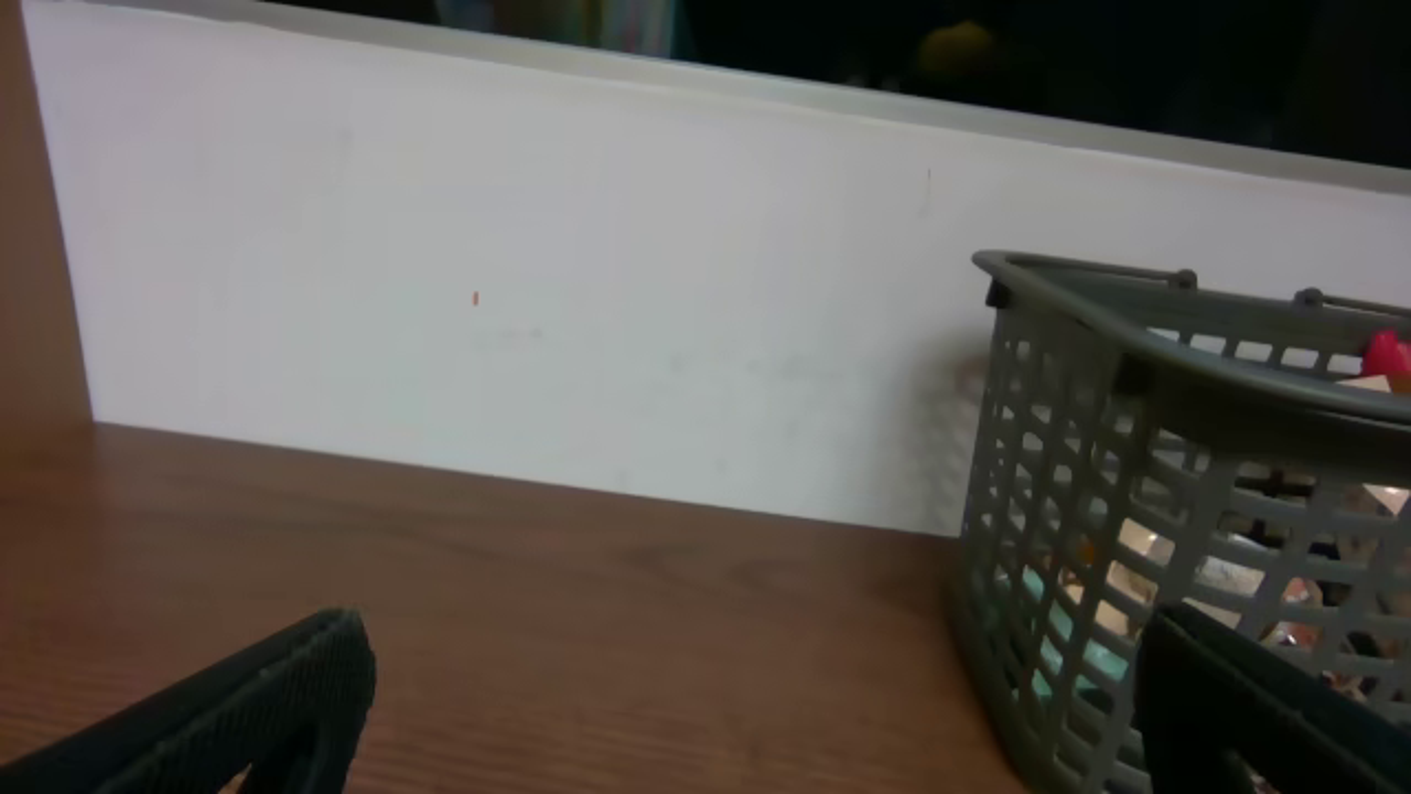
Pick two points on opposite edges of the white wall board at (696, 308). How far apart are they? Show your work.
Physical span ≈ 35.4 cm
Edges: (671, 497), (726, 97)
Span in pixels = √((726 - 671)² + (497 - 97)²) = 404 px
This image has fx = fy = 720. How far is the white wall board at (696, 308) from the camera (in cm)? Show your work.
Depth = focal length × physical span / span in pixels = 720 × 35.4 / 404 = 63.1 cm
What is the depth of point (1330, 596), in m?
0.304
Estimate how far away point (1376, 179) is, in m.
0.593
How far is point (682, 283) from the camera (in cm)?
61.2
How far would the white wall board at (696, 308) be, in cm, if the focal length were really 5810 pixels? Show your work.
Depth = focal length × physical span / span in pixels = 5810 × 35.4 / 404 = 509.1 cm
